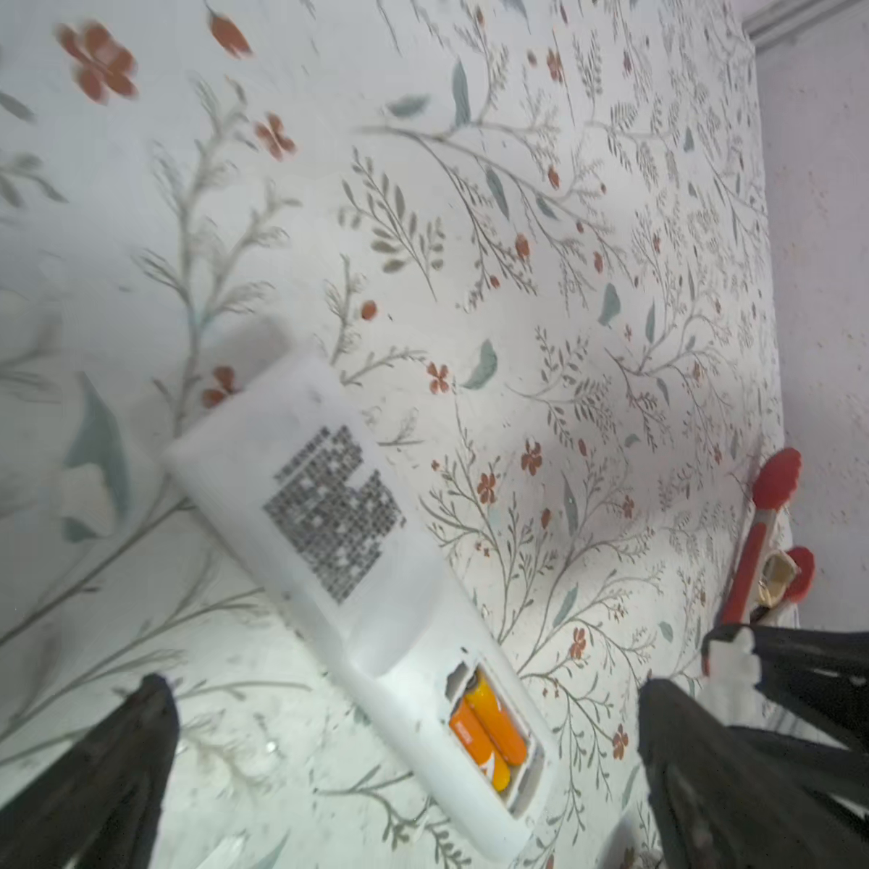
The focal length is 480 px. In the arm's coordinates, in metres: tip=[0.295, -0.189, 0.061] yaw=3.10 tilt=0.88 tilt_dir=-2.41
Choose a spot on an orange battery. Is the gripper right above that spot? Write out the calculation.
Orange battery: pixel (466, 725)
Where the gripper would land: (269, 637)
Gap right in the picture ≈ 0.061 m
Gap up in the picture ≈ -0.034 m
Picture right, in the arm's axes = (cos(yaw), sin(yaw)) = (cos(3.10), sin(3.10)) = (-0.999, 0.042)
Picture up, in the arm's axes = (-sin(yaw), cos(yaw)) = (-0.042, -0.999)
Move = gap right × picture right + gap up × picture up = 0.061 × (-0.999, 0.042) + (-0.034) × (-0.042, -0.999) = (-0.060, 0.037) m
Goal = tip + move = (0.295, -0.189) + (-0.060, 0.037) = (0.235, -0.152) m
Distance to move = √((-0.060)² + 0.037²) = 0.070 m
Lined up (within 0.02 m)? 0.070 ≥ 0.02, so no
